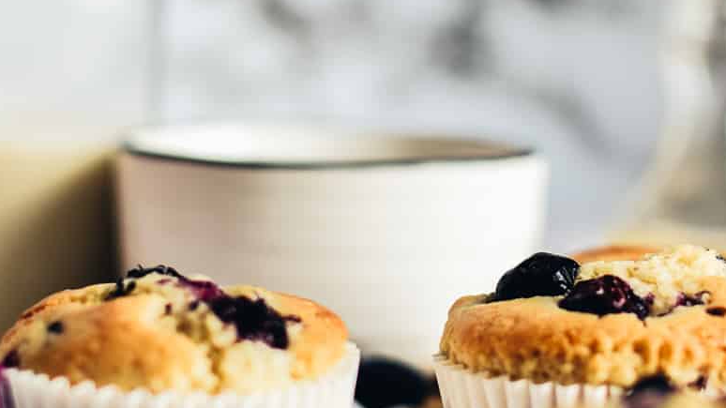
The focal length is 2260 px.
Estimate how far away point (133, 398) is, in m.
0.444
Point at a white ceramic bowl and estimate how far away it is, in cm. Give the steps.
Pixel: (337, 218)
Opposite edges: (120, 193), (539, 241)
Span in the image = √((539 - 120)² + (241 - 193)²) = 422 px
Physical span ≈ 10.9 cm
Depth = focal length × physical span / span in the image = 2260 × 10.9 / 422 = 58.4 cm
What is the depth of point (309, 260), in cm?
57.8
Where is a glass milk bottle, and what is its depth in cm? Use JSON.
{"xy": [4, 69], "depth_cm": 61.9}
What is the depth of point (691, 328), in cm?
47.2
